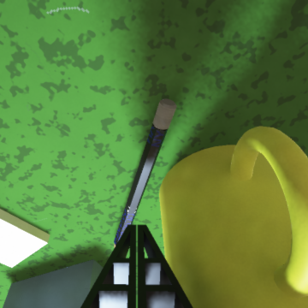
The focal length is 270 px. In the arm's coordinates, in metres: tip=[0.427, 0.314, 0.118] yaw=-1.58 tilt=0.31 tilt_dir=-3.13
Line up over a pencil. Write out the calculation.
Pencil: at (147, 162)
Spot straight below the gripper: (136, 183)
Error right in the picture ≈ 0.006 m
Error up in the picture ≈ 0.016 m
Picture right, in the arm's axes = (cos(yaw), sin(yaw)) = (cos(-1.58), sin(-1.58)) = (-0.009, -1.000)
Picture up, in the arm's axes = (-sin(yaw), cos(yaw)) = (1.000, -0.009)
Move = error right × picture right + error up × picture up = 0.006 × (-0.009, -1.000) + 0.016 × (1.000, -0.009) = (0.016, -0.006) m
Target = tip + move = (0.427, 0.314) + (0.016, -0.006) = (0.443, 0.308) m
Distance to move = √(0.016² + (-0.006)²) = 0.017 m
Lined up before moving (within 0.02 m)? 0.017 < 0.02, so yes
